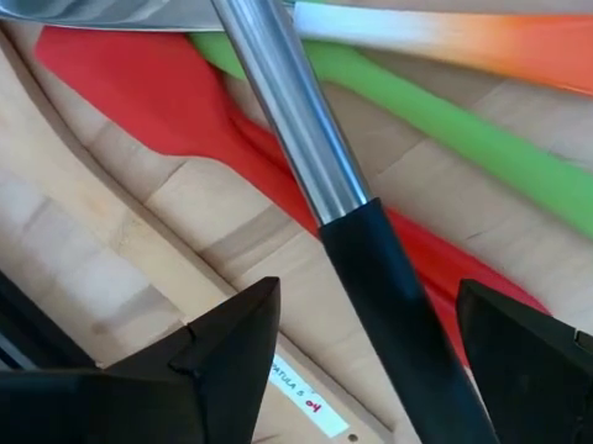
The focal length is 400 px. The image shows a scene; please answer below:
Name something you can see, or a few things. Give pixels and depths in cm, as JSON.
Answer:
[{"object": "red spatula", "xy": [167, 99], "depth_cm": 13.4}]

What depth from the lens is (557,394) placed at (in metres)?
0.062

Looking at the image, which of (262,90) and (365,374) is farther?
(365,374)

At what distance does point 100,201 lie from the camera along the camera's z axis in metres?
0.169

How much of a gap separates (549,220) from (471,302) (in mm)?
61

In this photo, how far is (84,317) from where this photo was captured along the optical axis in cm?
19.7

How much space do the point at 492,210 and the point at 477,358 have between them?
62 mm

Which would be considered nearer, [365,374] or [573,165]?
[573,165]

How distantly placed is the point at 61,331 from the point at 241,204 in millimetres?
121

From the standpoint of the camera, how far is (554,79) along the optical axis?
11.1 centimetres

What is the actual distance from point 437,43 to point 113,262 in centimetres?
15.5

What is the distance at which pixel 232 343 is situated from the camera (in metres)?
0.071

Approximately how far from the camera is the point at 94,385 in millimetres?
37

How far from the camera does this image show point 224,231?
16.2 cm

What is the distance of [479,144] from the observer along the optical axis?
0.122 metres

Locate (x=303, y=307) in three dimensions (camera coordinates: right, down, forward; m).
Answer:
(0.003, 0.036, 0.166)

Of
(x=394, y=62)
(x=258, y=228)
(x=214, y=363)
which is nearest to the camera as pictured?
(x=214, y=363)

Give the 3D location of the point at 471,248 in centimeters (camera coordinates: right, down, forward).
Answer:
(6.3, 1.0, 14.0)
